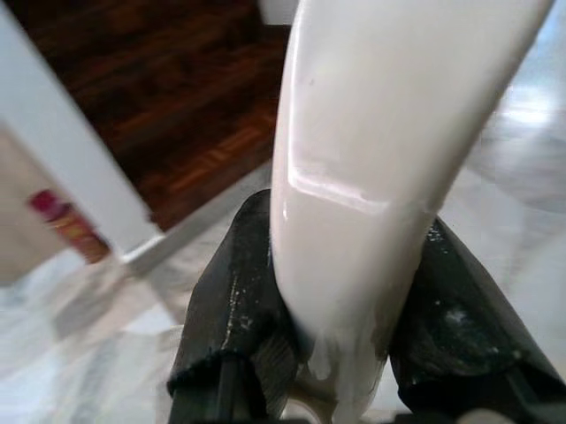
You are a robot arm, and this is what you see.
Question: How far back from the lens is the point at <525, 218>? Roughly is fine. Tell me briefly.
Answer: Around 91 cm.

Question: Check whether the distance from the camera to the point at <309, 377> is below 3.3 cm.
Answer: No

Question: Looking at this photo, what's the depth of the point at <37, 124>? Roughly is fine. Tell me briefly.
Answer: Looks like 86 cm.

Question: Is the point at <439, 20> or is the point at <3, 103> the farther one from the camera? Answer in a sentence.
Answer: It's the point at <3, 103>.

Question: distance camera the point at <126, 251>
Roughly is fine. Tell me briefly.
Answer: 111 cm.

